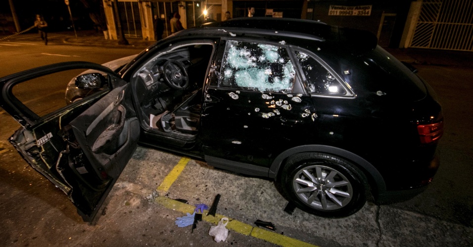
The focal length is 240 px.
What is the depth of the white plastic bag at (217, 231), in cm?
222.7
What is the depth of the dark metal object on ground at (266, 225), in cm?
234.8
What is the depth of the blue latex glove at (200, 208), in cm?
255.5
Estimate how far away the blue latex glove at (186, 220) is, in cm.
238.5
